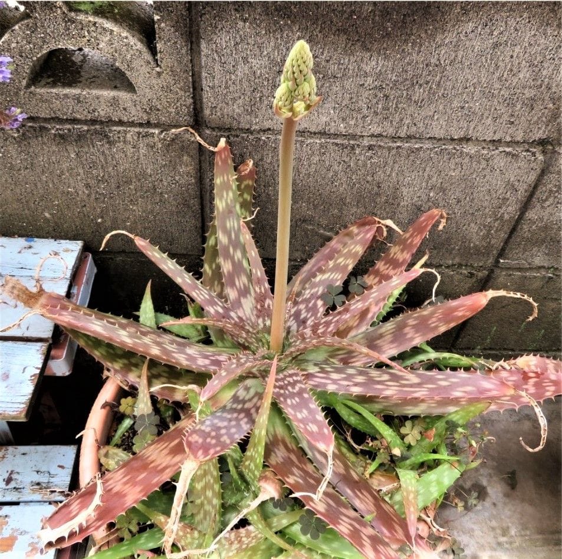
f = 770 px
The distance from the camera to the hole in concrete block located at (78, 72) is 89.0 cm.
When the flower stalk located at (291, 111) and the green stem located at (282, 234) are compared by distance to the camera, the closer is the flower stalk.
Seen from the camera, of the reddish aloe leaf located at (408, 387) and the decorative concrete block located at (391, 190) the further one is the decorative concrete block.
